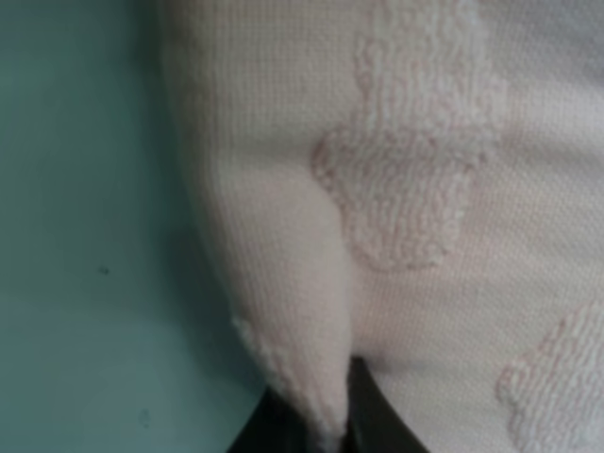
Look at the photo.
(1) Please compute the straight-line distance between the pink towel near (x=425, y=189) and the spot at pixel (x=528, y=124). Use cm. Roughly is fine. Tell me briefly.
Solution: Somewhere around 2 cm.
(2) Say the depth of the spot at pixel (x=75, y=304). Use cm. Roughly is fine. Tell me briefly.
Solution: About 11 cm from the camera.
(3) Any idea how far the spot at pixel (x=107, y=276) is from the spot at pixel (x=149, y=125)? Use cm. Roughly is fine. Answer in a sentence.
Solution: I'd say 3 cm.
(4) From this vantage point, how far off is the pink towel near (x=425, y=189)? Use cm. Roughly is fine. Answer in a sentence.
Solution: Its depth is about 10 cm.
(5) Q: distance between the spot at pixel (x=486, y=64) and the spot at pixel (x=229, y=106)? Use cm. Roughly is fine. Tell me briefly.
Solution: Straight line: 4 cm.
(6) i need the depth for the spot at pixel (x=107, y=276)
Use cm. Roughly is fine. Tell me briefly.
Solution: Looks like 11 cm.
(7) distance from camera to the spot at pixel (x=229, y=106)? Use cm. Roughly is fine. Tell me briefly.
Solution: Close to 9 cm.
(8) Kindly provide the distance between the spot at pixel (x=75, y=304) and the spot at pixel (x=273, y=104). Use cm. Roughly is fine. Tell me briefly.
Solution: Straight line: 6 cm.
